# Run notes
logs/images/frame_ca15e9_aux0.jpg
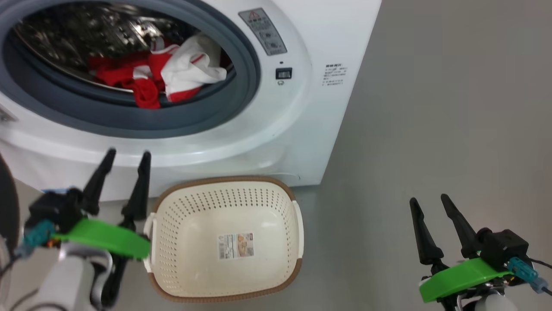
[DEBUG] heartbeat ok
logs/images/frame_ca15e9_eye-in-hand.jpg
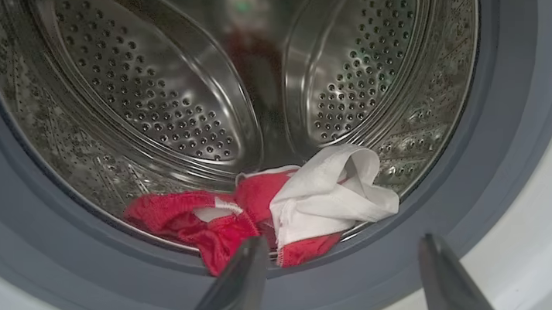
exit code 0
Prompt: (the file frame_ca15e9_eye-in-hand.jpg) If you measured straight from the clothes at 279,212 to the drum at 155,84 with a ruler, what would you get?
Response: approximately 32.2cm

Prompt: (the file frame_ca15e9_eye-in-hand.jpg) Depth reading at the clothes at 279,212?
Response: approximately 31.5cm

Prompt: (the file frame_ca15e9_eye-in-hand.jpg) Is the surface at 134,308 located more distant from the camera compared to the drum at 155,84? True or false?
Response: false

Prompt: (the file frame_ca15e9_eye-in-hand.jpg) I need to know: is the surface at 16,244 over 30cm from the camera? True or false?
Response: false

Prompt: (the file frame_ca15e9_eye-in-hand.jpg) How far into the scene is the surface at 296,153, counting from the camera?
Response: approximately 58.7cm

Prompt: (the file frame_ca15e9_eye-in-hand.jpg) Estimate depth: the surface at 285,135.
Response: approximately 57.8cm

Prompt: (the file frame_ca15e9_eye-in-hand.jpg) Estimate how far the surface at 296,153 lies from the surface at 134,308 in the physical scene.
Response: approximately 38.0cm

